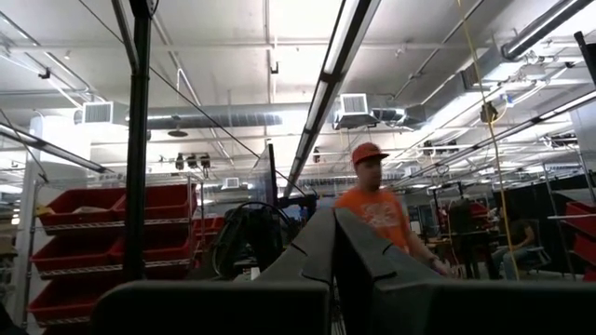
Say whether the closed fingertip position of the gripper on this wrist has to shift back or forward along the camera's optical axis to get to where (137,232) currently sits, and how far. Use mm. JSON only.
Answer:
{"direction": "forward", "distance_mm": 676}

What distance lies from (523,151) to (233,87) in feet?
16.812

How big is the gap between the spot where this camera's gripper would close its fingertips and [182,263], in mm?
2688

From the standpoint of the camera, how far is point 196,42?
3041mm

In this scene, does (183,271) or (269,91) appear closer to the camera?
(183,271)

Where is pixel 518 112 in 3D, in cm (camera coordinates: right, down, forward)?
(327.5, -86.8, 451.0)

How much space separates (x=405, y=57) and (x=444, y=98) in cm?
108.1

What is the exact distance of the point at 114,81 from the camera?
3.390 metres

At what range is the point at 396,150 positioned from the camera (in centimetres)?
547.9

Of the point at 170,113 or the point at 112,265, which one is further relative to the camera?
the point at 170,113

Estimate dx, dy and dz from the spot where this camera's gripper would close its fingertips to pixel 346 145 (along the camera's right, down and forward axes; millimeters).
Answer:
(813, -452, 5367)

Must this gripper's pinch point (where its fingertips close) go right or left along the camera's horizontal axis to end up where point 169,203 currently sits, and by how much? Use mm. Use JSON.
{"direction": "left", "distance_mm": 1230}

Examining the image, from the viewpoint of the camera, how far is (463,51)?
3483 mm

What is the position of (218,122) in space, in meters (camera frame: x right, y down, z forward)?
(-1.030, -0.585, 3.734)

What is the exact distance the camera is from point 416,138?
5.493 meters

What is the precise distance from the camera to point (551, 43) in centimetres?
319.7

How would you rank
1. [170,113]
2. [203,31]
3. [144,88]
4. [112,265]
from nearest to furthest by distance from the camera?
[144,88] → [112,265] → [203,31] → [170,113]

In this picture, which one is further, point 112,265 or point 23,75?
point 23,75

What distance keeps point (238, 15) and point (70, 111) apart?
2.509 meters

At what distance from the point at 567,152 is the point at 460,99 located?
290.0 cm

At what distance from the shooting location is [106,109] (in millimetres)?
3383

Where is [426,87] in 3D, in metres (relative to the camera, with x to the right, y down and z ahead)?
(1.738, -1.144, 4.157)

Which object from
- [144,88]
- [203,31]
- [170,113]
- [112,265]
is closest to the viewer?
[144,88]

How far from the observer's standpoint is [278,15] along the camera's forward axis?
2.811m

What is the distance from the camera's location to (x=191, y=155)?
16.234ft

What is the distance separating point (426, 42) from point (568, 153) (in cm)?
400.2

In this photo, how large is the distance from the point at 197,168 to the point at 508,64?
463.5 centimetres
